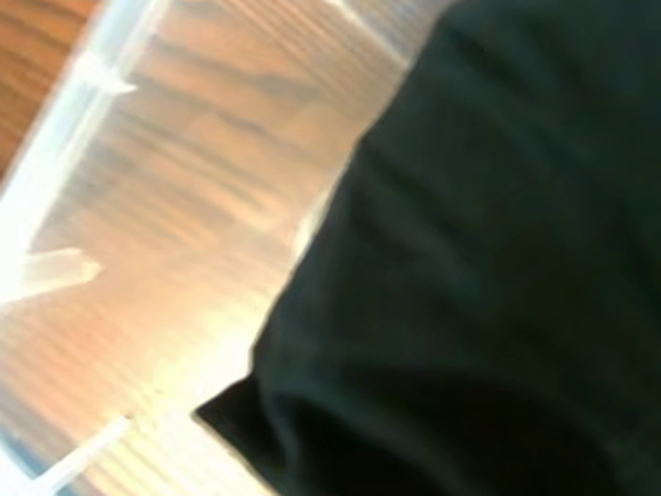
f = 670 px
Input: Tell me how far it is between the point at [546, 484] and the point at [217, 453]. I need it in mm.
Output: 193 mm.
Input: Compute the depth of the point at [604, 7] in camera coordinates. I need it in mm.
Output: 111 mm.
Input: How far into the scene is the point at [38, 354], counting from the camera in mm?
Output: 278 mm.
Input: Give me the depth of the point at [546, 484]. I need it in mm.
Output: 90 mm.
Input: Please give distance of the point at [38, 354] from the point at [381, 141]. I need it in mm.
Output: 220 mm.
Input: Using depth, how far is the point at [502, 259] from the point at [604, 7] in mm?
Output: 47 mm.
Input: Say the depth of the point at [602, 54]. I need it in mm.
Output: 110 mm.
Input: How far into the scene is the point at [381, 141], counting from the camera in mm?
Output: 112 mm.
